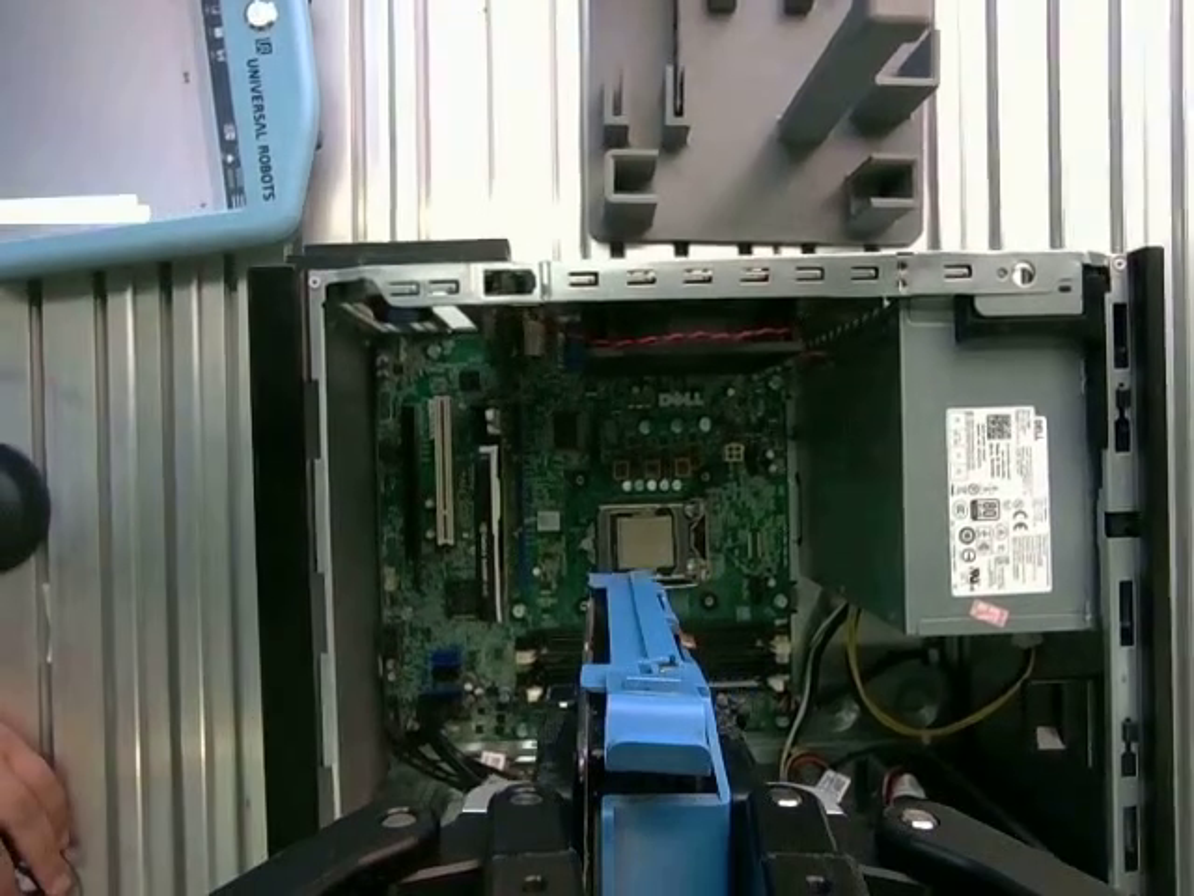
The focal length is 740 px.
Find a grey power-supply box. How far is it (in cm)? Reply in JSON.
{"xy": [954, 467], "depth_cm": 30.2}
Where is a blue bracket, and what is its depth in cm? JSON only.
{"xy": [644, 702], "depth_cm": 13.1}
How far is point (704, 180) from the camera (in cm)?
44.8
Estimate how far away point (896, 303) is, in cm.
30.4
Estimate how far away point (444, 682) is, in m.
0.43
